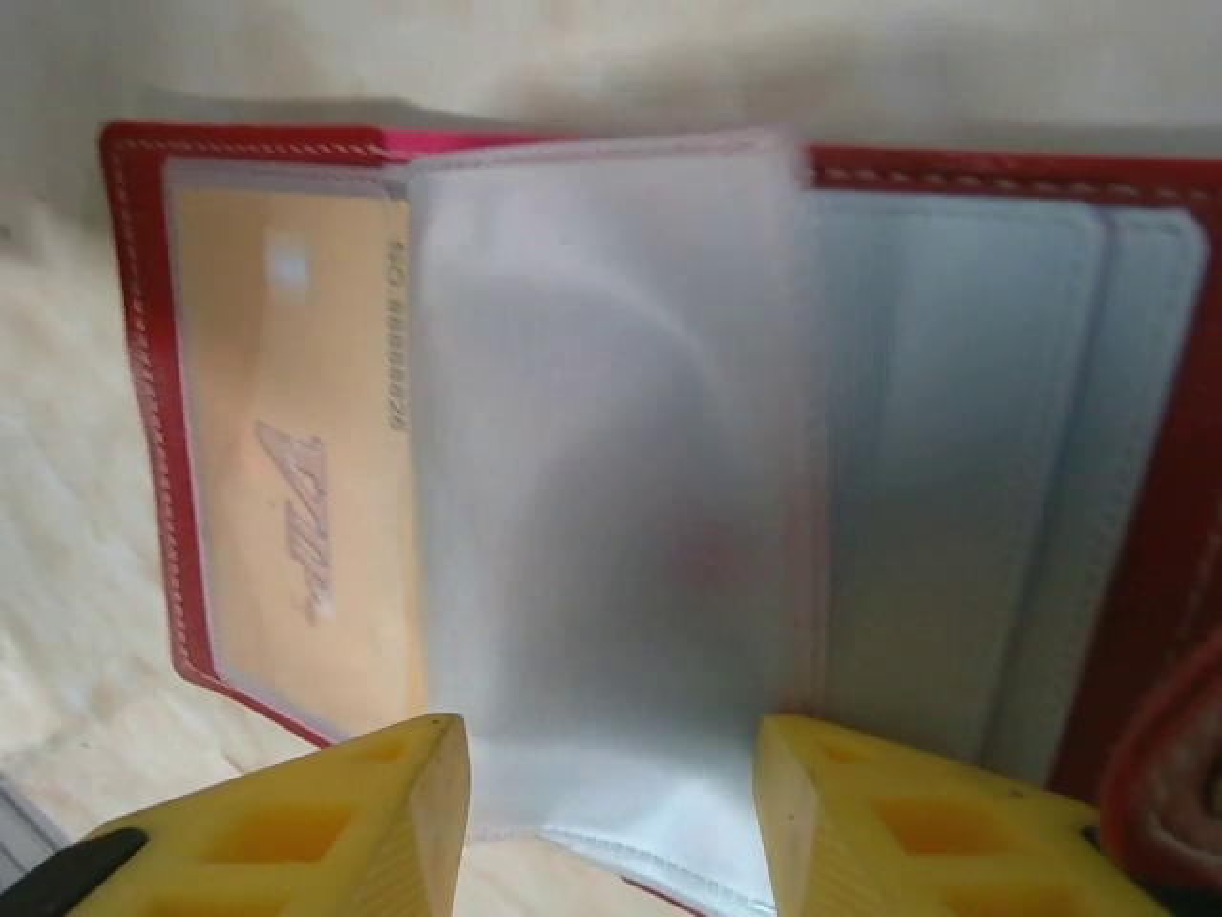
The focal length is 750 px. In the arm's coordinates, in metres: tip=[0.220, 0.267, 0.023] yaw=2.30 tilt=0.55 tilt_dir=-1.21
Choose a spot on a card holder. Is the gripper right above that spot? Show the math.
Card holder: at (146, 381)
Spot straight below the gripper: (632, 732)
Error right in the picture ≈ -0.096 m
Error up in the picture ≈ 0.039 m
Picture right, in the arm's axes = (cos(yaw), sin(yaw)) = (cos(2.30), sin(2.30)) = (-0.666, 0.746)
Picture up, in the arm's axes = (-sin(yaw), cos(yaw)) = (-0.746, -0.666)
Move = error right * picture right + error up * picture up = -0.096 * (-0.666, 0.746) + 0.039 * (-0.746, -0.666) = (0.035, -0.098) m
New position = tip + move = (0.220, 0.267) + (0.035, -0.098) = (0.255, 0.169) m
Distance to move = sqrt(0.035^2 + (-0.098)^2) = 0.104 m
Lined up (within 0.02 m)? 0.104 >= 0.02, so no
